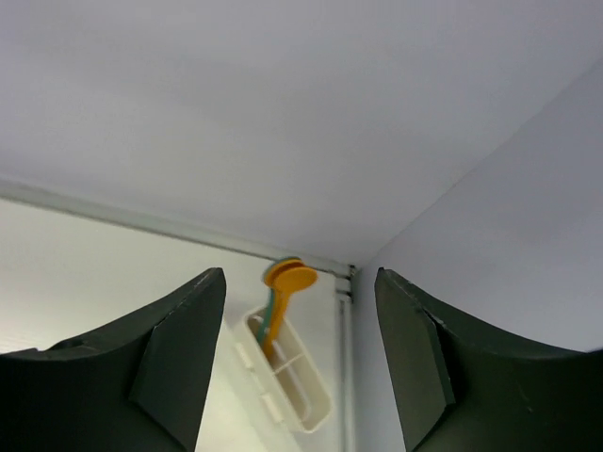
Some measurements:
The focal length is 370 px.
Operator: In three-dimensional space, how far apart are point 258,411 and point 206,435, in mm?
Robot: 72 millimetres.
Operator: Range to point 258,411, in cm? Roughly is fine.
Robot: 42 centimetres.
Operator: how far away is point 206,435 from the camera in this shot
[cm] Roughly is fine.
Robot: 43 centimetres.
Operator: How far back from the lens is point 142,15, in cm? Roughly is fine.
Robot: 33 centimetres.
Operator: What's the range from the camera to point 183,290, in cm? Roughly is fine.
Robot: 12 centimetres.
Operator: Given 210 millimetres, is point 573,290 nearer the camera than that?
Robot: No.
